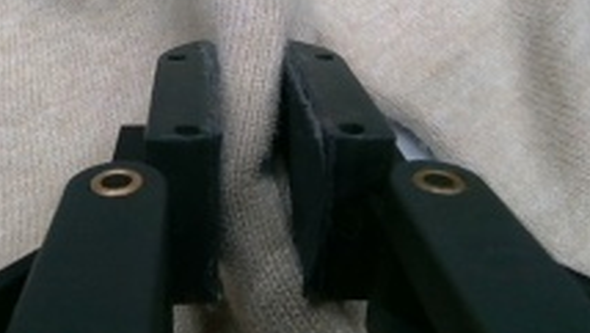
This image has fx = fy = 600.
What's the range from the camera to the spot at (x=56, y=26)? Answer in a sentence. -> The z-distance from the camera to the spot at (x=56, y=26) is 121 millimeters.
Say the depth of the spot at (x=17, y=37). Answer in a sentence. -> The range from the camera to the spot at (x=17, y=37) is 119 millimeters.
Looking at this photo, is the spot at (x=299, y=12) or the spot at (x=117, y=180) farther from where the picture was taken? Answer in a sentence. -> Between the spot at (x=299, y=12) and the spot at (x=117, y=180), the more distant from the lens is the spot at (x=299, y=12).
